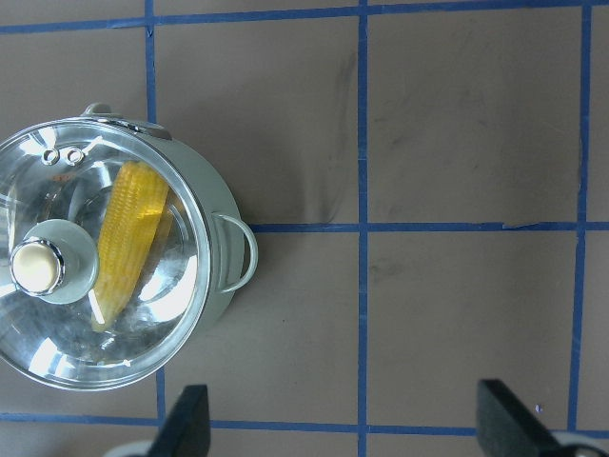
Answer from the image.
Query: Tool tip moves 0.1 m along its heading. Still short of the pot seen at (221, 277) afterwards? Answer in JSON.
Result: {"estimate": true}
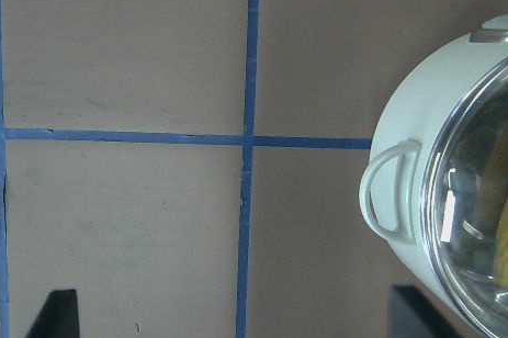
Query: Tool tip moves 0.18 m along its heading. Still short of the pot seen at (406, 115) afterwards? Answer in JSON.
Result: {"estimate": true}
